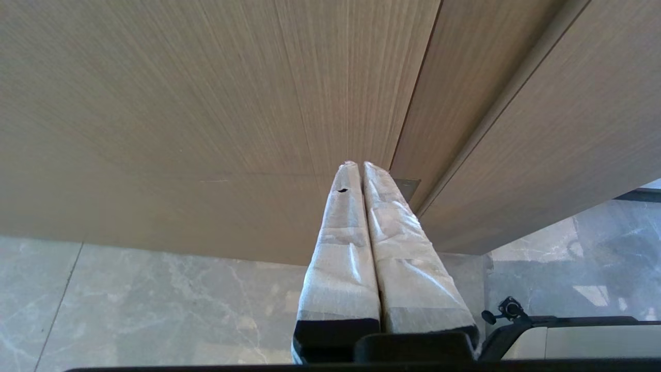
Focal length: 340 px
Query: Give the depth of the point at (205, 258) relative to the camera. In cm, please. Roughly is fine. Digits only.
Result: 71
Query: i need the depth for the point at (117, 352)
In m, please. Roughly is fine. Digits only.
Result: 0.66
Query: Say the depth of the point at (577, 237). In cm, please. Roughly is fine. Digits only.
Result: 69
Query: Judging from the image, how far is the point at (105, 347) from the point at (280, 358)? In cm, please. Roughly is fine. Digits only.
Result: 35
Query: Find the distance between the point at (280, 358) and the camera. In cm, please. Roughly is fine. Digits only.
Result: 65
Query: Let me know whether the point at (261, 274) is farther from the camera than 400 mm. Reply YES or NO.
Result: YES
